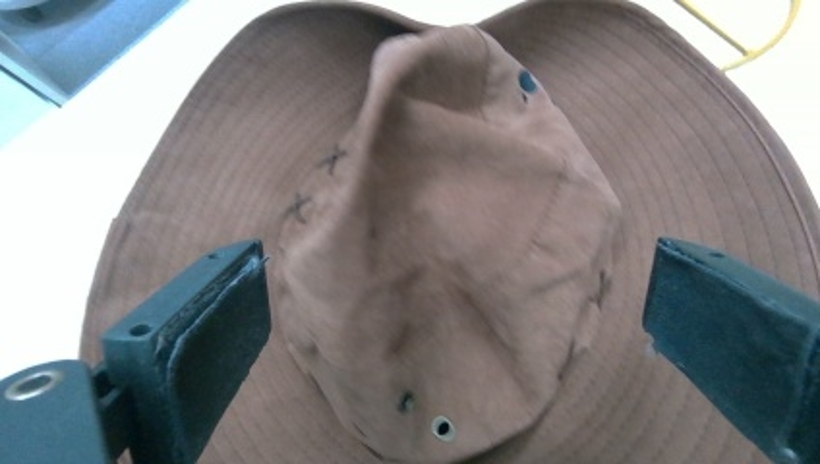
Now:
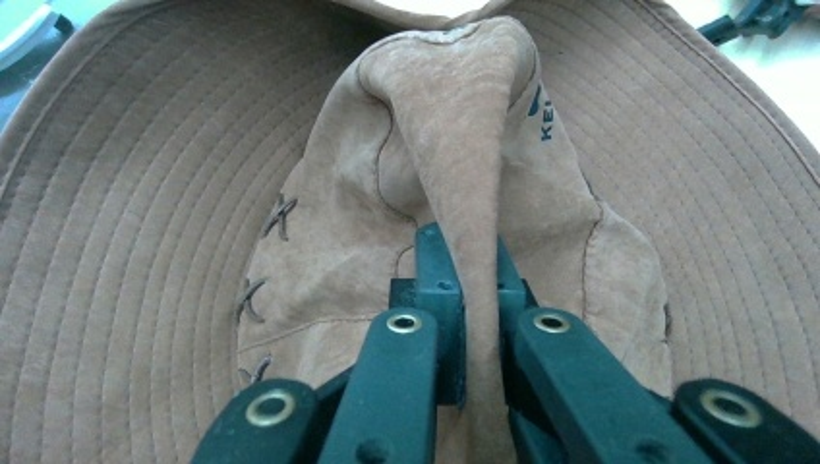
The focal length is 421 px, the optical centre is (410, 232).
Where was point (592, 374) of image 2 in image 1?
on the gripper
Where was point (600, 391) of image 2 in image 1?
on the gripper
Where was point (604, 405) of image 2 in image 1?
on the gripper
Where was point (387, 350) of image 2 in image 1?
moved
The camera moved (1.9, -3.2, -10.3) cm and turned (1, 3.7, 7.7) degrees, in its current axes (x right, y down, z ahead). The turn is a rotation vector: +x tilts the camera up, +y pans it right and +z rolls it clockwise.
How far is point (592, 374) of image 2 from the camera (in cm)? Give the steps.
Match in image 1: it moves with the camera, so can't triangulate
Depth: about 6.2 cm
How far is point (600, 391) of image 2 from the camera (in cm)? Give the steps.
Match in image 1: it moves with the camera, so can't triangulate
Depth: about 5.9 cm
